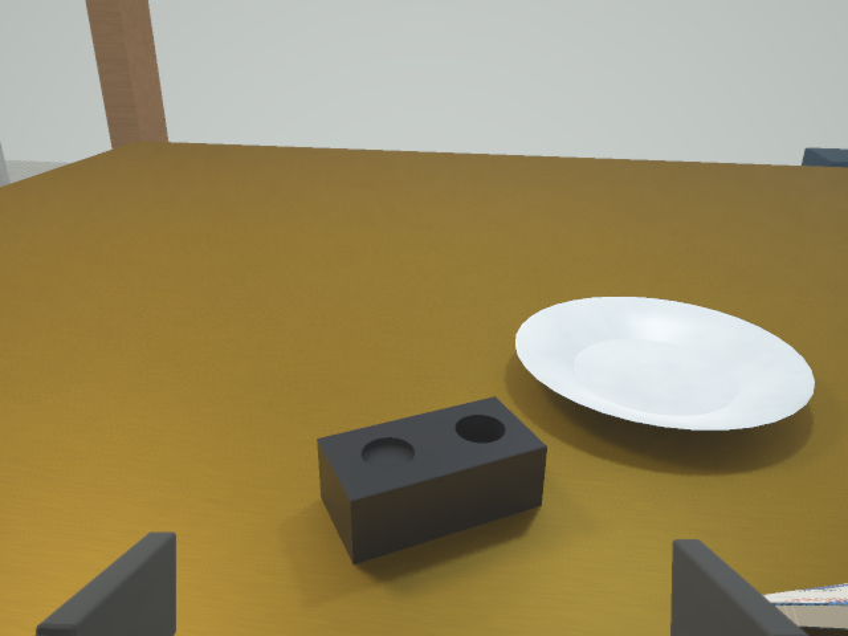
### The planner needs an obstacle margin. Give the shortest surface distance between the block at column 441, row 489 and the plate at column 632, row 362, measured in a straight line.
About 2 inches

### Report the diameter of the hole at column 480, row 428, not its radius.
About 1 inch

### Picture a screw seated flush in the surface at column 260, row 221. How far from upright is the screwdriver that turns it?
About 0°

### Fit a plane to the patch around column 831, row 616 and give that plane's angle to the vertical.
About 0°

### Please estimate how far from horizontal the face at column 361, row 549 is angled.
About 90°

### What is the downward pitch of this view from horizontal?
About 25°

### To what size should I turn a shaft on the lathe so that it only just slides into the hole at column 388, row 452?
About 1 inch

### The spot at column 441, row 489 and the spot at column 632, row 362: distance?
About 8 inches

